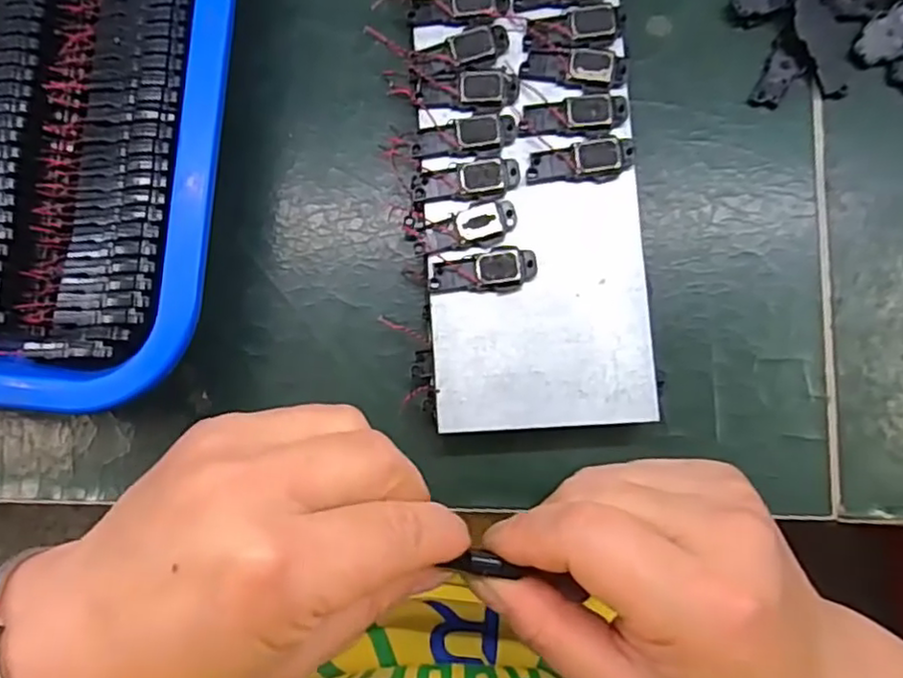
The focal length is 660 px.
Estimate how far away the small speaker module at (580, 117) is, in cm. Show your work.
Edges: (518, 125), (628, 108)
Real size ≈ 4.2 cm
Size in pixels = √((628 − 518)² + (125 − 108)²) = 111 px
Depth = focal length × real size ÷ size in pixels = 660 × 4.2 ÷ 111 = 25.0 cm
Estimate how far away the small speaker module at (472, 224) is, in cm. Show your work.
Edges: (416, 242), (516, 214)
Real size ≈ 3.9 cm
Size in pixels = √((516 − 416)² + (242 − 214)²) = 104 px
Depth = focal length × real size ÷ size in pixels = 660 × 3.9 ÷ 104 = 24.8 cm
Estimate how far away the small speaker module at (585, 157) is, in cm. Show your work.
Edges: (527, 166), (632, 157)
Real size ≈ 3.9 cm
Size in pixels = √((632 − 527)² + (166 − 157)²) = 105 px
Depth = focal length × real size ÷ size in pixels = 660 × 3.9 ÷ 105 = 24.5 cm
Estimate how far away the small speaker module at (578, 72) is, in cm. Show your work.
Edges: (519, 69), (625, 69)
Real size ≈ 4.0 cm
Size in pixels = 625 − 519 = 106 px
Depth = focal length × real size ÷ size in pixels = 660 × 4.0 ÷ 106 = 24.9 cm
